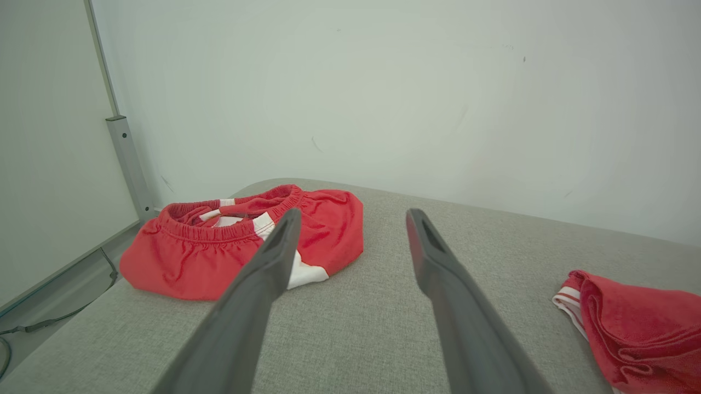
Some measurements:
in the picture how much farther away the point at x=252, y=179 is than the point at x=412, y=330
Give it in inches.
17.9

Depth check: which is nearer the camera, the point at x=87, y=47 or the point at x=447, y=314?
point at x=447, y=314

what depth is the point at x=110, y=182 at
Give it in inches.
24.4

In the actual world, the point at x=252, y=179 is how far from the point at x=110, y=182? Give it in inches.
13.2

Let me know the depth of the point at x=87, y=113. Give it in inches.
21.5

